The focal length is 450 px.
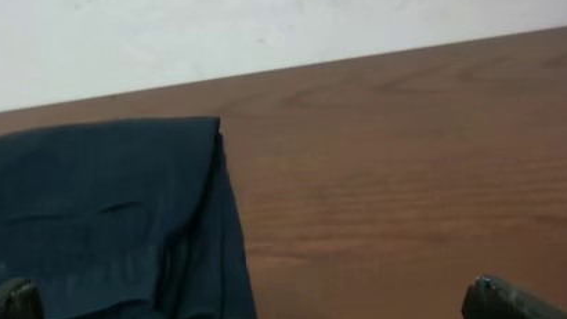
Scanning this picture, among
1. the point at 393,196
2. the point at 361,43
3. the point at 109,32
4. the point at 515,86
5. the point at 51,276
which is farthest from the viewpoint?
the point at 361,43

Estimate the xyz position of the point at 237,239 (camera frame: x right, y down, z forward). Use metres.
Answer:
(-0.033, 0.057, 0.320)

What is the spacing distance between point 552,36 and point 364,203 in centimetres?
41.7

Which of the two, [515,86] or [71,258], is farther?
[515,86]

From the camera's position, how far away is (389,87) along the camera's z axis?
0.53m

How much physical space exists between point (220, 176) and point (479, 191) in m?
0.21

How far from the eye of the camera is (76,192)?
325 mm

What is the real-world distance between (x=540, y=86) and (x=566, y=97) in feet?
0.10

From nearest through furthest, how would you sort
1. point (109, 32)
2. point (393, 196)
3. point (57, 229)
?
1. point (57, 229)
2. point (393, 196)
3. point (109, 32)

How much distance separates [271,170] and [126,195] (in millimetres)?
139

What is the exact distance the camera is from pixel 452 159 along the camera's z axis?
40.1cm

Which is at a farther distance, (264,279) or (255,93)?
(255,93)

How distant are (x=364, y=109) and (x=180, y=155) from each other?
219 millimetres

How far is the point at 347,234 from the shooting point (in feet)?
1.11

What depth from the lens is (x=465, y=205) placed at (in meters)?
0.35

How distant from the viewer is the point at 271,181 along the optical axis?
40.0cm

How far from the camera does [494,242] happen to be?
31.9 cm

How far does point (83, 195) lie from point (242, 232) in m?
0.12

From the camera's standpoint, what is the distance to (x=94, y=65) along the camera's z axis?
0.57 meters

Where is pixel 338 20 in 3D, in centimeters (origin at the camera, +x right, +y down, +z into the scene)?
(6.9, -17.9, 57.3)

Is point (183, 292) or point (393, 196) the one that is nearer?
point (183, 292)

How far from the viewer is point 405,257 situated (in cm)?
31.6

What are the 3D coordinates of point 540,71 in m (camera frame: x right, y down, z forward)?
(0.290, -0.101, 0.521)
